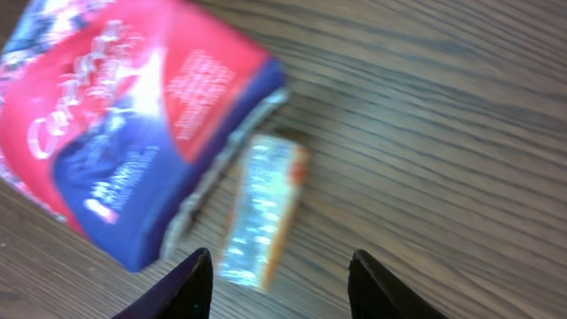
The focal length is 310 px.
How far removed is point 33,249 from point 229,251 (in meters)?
0.169

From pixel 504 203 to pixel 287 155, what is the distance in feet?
0.448

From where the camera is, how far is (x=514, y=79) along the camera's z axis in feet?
0.577

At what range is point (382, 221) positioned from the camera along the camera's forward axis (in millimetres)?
188

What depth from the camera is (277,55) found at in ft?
0.617

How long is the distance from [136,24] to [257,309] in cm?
17.7

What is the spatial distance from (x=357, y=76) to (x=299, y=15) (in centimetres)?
5.2

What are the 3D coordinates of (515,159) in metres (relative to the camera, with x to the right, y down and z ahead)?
(0.135, 0.000, 0.178)

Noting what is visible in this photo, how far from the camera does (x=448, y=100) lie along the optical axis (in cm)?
18.0

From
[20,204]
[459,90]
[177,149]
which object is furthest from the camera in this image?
[20,204]

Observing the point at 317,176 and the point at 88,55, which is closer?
the point at 88,55

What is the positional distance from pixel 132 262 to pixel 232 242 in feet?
0.172

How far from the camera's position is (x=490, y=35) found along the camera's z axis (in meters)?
0.175

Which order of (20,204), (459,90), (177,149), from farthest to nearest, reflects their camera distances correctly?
(20,204) → (459,90) → (177,149)

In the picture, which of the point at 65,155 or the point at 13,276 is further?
the point at 13,276

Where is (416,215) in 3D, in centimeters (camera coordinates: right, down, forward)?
(8.0, 3.4, 18.6)

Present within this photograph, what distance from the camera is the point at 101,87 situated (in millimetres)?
137

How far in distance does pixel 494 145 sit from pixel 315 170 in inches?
4.17

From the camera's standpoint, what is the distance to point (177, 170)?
0.139m

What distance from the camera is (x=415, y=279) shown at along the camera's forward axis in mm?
188

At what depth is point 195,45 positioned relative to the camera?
0.133 meters

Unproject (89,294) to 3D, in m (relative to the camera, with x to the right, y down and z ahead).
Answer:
(-0.135, 0.094, 0.210)

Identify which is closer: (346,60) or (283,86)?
(283,86)
